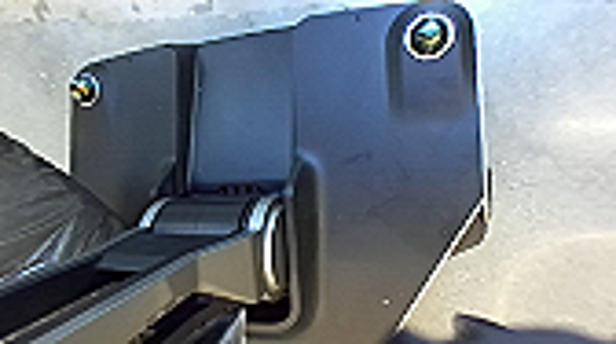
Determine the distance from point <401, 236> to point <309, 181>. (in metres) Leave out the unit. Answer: 0.13
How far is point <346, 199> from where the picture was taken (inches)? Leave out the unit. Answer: 16
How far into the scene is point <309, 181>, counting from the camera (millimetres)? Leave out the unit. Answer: 416
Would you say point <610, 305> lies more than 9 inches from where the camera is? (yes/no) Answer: yes
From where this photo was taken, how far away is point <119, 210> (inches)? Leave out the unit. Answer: 22
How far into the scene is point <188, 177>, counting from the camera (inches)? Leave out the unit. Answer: 21
